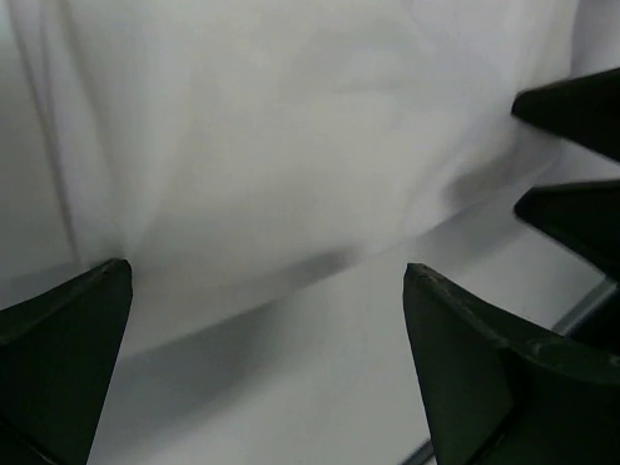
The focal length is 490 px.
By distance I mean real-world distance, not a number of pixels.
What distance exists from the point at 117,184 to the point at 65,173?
1.5 cm

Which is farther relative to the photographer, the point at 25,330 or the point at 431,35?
the point at 431,35

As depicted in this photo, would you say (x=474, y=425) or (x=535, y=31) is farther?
(x=535, y=31)

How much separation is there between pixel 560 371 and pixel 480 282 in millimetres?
226

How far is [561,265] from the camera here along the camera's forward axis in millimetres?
348

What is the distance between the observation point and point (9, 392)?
0.084 meters

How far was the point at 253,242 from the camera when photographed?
0.177m

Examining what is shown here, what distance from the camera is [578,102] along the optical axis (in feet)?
0.787

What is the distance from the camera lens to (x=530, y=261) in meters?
0.316

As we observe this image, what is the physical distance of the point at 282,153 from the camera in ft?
0.561

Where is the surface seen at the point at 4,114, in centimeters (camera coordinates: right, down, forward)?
(-7.6, -2.9, 11.6)

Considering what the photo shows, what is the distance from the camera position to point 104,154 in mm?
134

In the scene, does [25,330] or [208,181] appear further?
[208,181]

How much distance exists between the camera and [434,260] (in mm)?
250

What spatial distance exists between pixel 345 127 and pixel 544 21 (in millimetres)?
129

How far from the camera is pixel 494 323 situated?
0.096 metres

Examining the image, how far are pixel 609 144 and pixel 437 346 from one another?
18.9 centimetres

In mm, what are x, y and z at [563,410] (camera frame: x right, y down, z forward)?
(33, 23, 66)

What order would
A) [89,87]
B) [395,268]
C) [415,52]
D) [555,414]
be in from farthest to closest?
[395,268] > [415,52] > [89,87] > [555,414]

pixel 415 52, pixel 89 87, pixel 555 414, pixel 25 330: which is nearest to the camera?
pixel 555 414

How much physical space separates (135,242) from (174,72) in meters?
0.053

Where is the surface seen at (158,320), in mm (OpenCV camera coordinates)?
(-51, 29, 164)

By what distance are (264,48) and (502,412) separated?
12.2 cm
